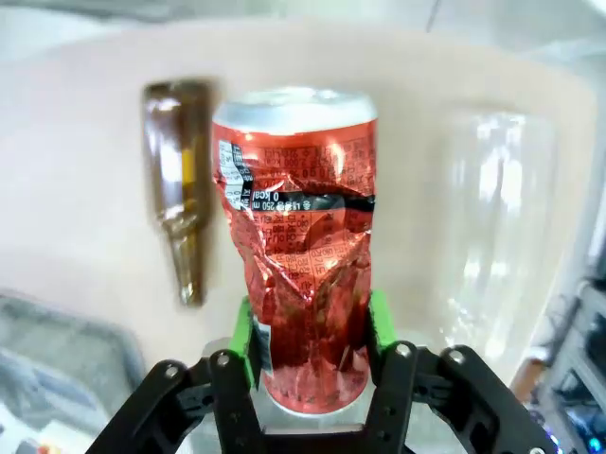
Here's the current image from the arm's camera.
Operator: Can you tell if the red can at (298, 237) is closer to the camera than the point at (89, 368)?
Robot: Yes
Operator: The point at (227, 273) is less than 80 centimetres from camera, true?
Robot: Yes
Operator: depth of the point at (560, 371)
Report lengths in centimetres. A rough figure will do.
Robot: 112 centimetres
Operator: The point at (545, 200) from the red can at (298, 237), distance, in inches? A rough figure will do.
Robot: 10 inches
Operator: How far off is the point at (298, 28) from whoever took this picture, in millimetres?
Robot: 228 millimetres
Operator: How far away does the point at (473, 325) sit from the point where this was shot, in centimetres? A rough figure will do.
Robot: 31 centimetres
